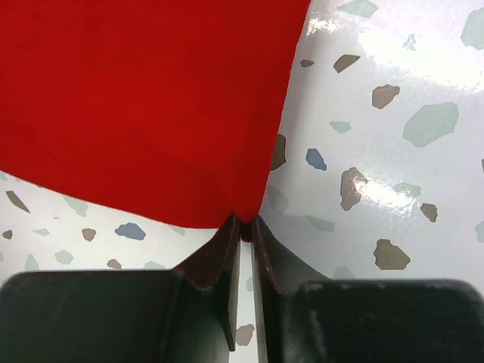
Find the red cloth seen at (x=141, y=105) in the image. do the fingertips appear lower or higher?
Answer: Lower.
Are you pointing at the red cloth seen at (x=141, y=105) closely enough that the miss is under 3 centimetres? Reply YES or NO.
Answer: NO.
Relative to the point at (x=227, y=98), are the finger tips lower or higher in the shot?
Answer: Lower.
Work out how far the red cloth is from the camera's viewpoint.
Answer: 13.3 centimetres.
